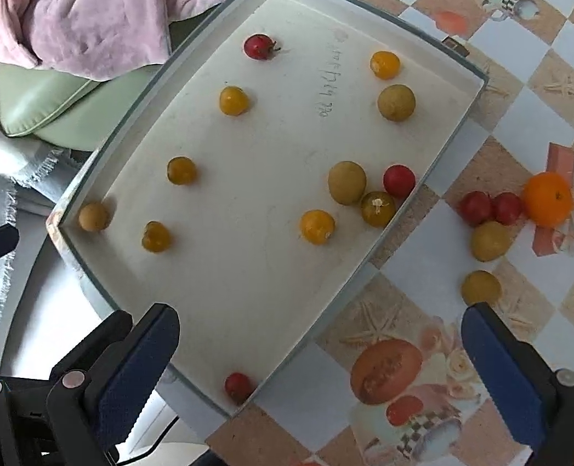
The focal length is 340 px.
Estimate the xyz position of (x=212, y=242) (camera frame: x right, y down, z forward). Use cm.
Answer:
(-5.4, 0.7, 24.1)

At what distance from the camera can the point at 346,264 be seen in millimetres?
222

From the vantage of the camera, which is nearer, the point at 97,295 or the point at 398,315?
the point at 398,315

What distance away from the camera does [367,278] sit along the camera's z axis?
221 mm

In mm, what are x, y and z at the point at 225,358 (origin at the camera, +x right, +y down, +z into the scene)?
(-46, 92, 232)

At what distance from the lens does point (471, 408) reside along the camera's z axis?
0.191 m

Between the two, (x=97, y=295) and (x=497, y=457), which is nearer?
(x=497, y=457)

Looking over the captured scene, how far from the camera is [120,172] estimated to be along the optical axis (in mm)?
269

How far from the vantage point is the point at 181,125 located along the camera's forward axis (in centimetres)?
25.8

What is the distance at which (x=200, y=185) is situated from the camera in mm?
248

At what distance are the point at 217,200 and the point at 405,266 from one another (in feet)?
0.463

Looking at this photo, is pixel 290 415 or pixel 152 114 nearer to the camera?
pixel 290 415

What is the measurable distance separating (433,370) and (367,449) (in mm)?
76

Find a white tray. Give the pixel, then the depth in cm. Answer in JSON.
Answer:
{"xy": [228, 329], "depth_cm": 23.4}

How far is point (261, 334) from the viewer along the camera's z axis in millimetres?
229

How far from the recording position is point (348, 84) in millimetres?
232

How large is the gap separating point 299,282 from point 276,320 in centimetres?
3.1

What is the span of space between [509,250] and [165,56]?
1.871 feet
